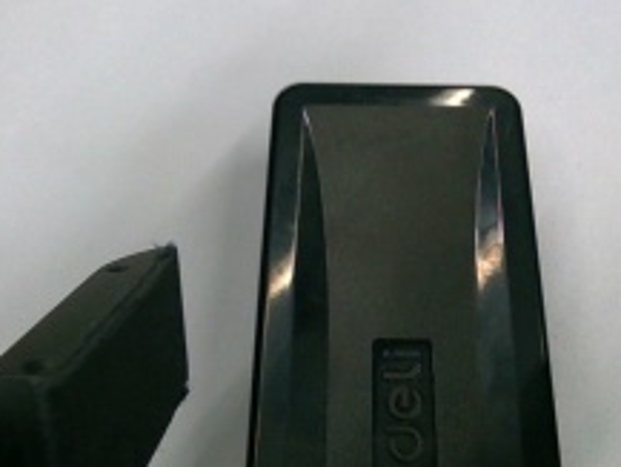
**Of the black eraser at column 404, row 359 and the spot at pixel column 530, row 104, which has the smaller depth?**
The black eraser at column 404, row 359

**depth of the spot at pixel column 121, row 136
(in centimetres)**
Approx. 15.9 cm

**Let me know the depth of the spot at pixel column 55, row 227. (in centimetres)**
Approx. 15.0 cm

